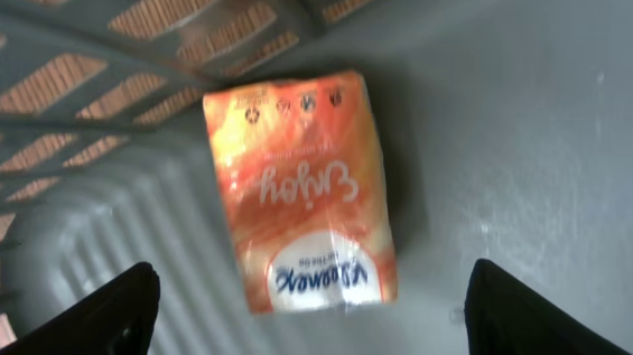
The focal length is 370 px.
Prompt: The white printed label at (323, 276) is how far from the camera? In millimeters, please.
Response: 115

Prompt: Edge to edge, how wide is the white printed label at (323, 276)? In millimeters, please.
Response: 34

